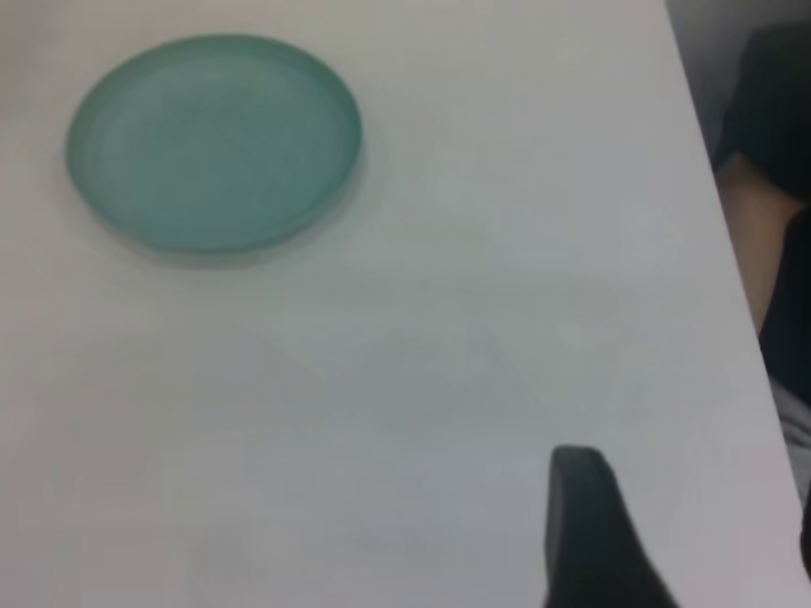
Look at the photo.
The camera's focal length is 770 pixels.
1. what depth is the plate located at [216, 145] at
56.1 cm
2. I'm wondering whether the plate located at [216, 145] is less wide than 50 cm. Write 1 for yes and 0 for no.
1
